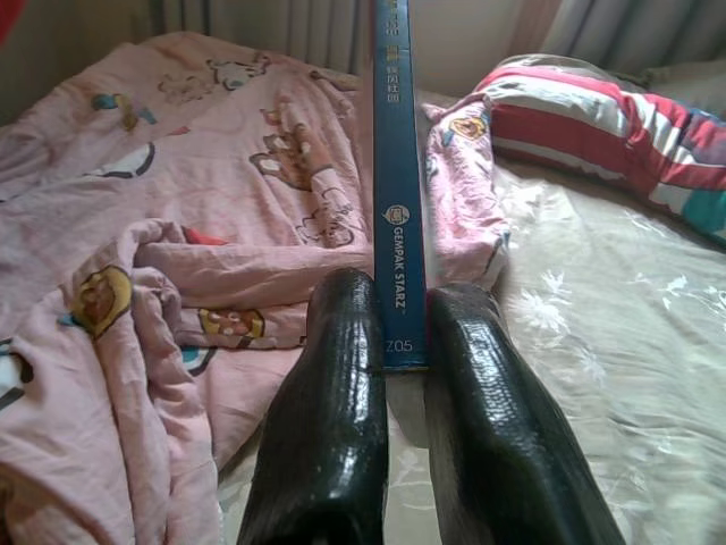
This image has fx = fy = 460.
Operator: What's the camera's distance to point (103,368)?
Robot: The depth is 387 mm.
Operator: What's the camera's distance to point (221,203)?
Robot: The depth is 714 mm.
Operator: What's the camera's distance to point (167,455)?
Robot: The depth is 367 mm.
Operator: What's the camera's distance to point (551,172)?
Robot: The depth is 1049 mm.
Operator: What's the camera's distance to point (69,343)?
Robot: The depth is 393 mm.
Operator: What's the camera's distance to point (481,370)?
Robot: The depth is 66 mm.
